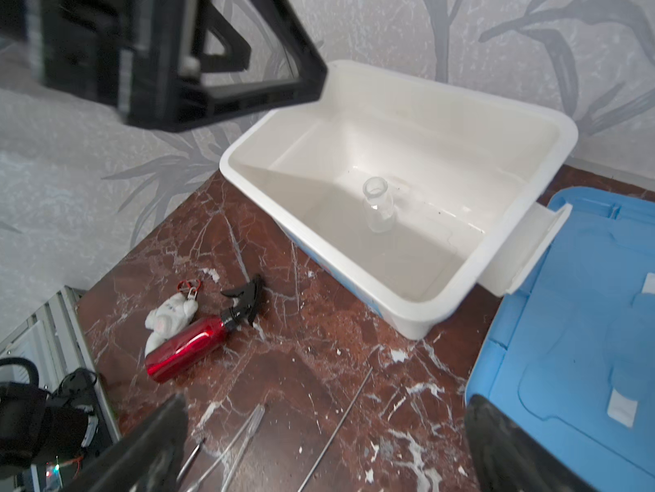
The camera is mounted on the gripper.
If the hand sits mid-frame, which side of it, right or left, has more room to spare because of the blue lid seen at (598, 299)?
left
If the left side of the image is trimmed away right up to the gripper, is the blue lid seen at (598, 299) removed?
no
